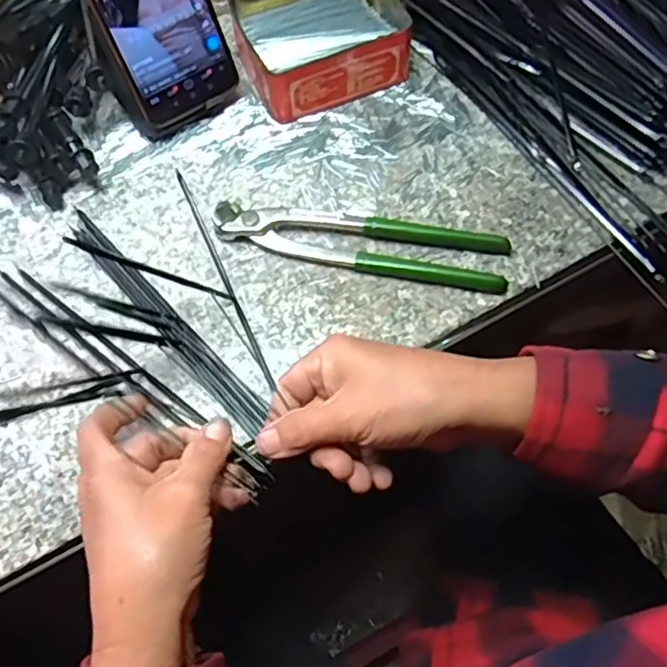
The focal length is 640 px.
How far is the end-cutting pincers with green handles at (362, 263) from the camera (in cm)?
43.3
